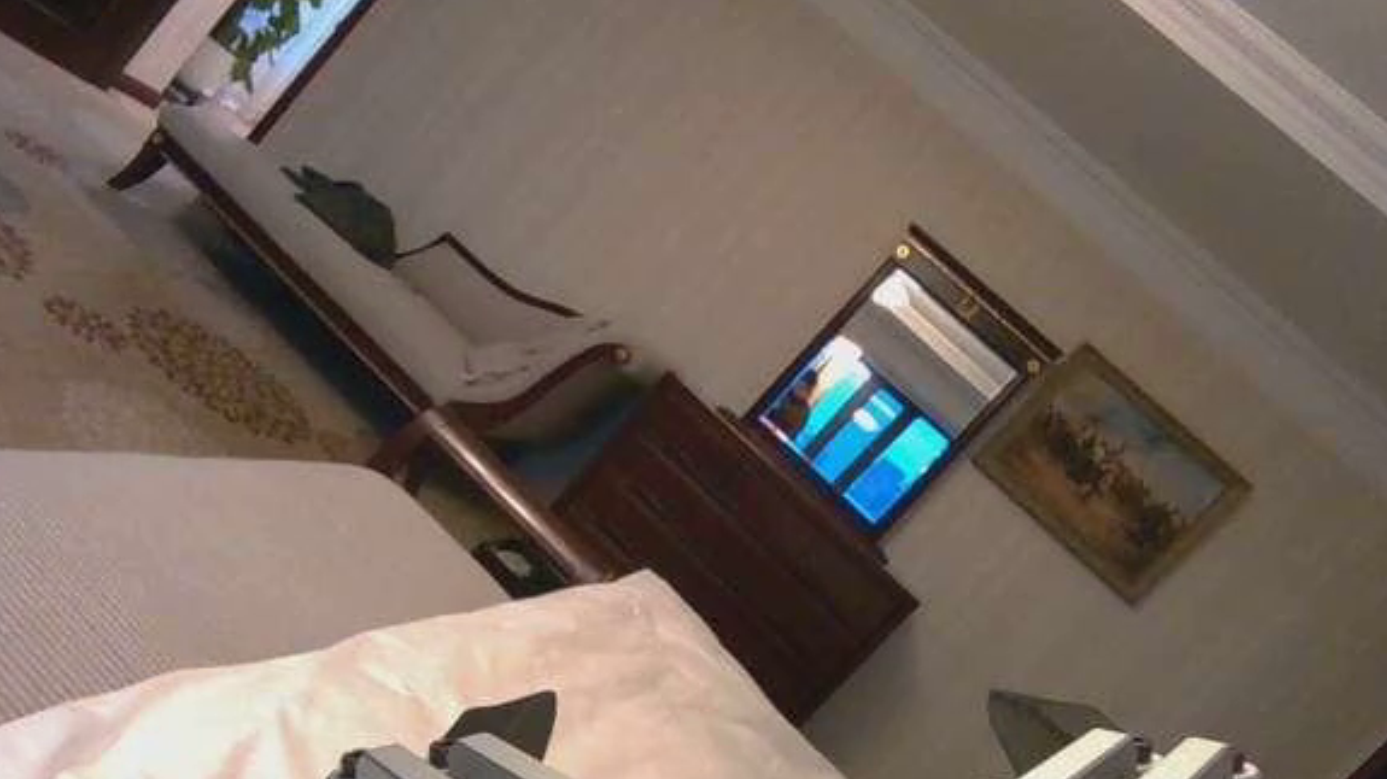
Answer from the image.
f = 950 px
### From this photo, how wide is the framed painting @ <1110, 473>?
0.86 m

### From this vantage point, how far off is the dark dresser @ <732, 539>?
3.19 m

